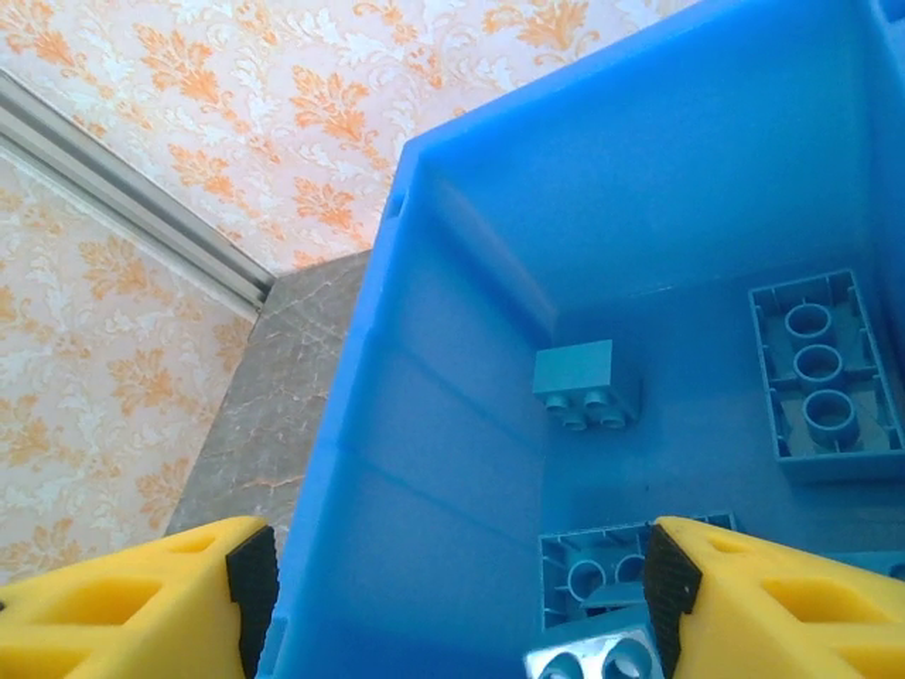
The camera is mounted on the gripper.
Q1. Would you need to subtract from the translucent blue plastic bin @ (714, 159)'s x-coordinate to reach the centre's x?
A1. Yes.

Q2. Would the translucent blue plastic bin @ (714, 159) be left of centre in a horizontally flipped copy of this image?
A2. Yes.

